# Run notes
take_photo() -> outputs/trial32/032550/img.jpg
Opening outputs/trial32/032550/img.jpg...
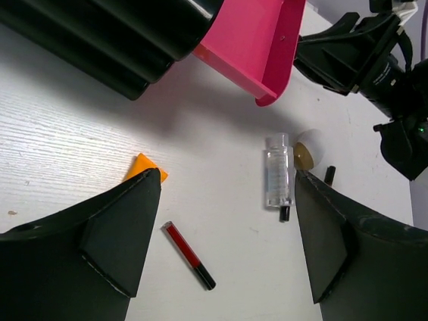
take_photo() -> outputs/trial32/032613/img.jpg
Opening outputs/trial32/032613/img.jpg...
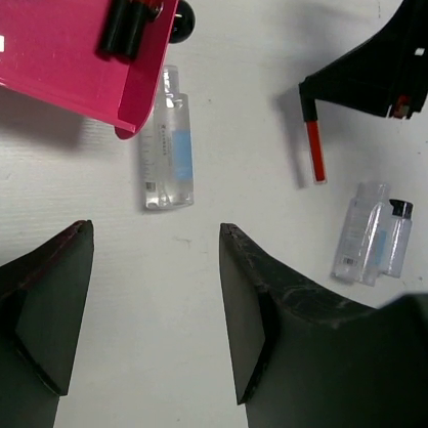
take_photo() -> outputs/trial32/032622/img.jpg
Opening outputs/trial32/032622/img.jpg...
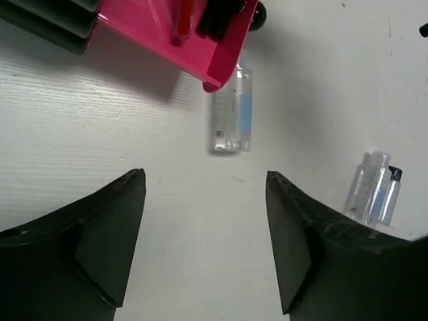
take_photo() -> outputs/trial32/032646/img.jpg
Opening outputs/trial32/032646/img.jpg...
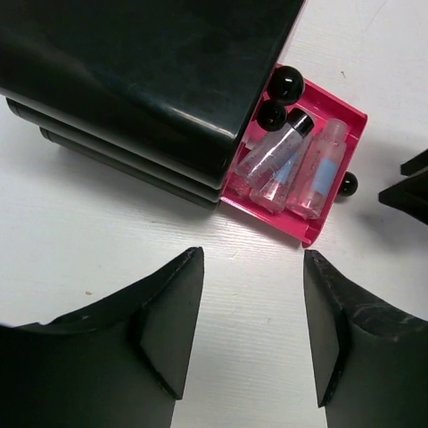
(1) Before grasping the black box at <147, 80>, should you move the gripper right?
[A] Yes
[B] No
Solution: B
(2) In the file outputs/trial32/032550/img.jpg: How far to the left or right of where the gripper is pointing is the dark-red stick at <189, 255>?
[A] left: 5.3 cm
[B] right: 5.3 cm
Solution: A
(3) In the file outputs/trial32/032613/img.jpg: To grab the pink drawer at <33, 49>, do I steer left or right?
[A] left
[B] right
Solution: A
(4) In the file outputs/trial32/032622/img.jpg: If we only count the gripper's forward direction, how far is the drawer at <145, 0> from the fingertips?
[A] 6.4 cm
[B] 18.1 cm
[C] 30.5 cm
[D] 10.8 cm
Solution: B
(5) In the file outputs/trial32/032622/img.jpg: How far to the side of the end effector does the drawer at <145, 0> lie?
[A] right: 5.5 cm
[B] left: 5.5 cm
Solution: B
